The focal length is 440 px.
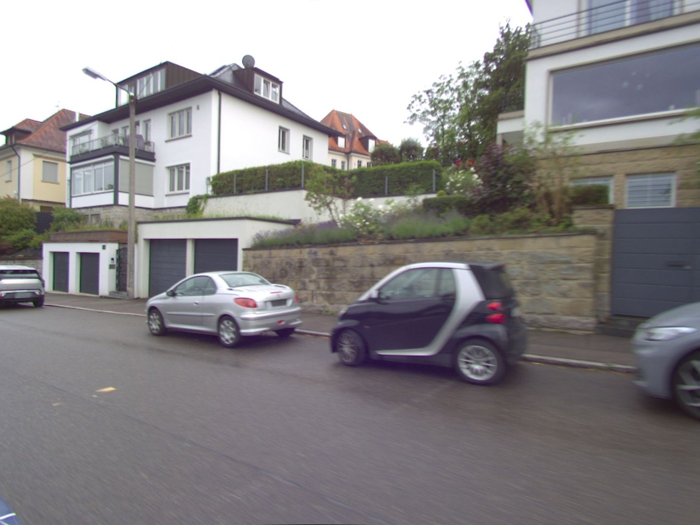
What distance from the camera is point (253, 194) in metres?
17.6

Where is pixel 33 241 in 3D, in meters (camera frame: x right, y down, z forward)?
(-20.02, -1.29, 26.17)

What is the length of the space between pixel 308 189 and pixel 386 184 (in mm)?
4774

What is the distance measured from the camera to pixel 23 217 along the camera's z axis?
27.5 m

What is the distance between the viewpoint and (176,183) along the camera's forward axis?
2557 centimetres

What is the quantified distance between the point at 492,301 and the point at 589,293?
160 inches

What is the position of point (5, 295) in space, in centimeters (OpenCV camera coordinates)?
(-1223, 112, 1462)

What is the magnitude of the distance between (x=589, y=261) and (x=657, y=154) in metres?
5.71

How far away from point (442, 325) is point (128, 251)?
1523 cm

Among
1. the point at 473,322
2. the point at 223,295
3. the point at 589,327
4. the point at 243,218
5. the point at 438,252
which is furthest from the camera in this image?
the point at 243,218

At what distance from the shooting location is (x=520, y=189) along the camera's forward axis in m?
11.4

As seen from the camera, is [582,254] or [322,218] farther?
[322,218]

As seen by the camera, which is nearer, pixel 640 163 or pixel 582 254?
pixel 582 254

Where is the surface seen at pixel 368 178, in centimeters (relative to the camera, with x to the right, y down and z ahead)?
(77, -348, 1868)

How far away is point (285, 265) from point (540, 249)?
6833 millimetres

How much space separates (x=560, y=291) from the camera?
883 centimetres

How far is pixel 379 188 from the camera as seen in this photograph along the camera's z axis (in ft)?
60.6

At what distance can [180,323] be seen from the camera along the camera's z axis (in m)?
8.57

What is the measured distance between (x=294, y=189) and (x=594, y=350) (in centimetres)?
1263

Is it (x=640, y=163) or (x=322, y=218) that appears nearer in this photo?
(x=640, y=163)

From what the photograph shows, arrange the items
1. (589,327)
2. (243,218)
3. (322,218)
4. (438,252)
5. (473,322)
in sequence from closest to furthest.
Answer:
(473,322), (589,327), (438,252), (243,218), (322,218)

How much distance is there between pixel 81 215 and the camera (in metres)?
26.7

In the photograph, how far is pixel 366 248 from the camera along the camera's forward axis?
1133 centimetres
